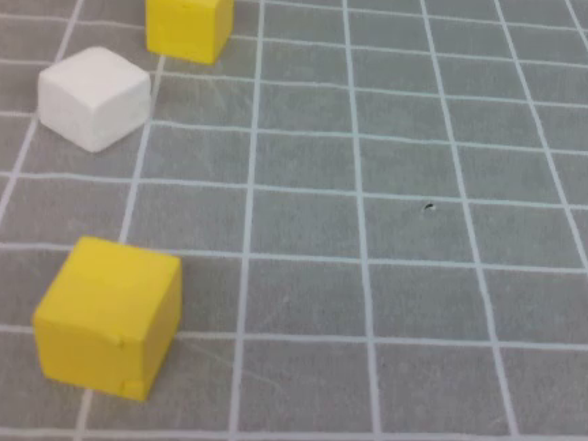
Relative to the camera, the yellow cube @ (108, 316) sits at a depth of 11.2 inches.
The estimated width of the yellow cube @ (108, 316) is 2.0 inches.
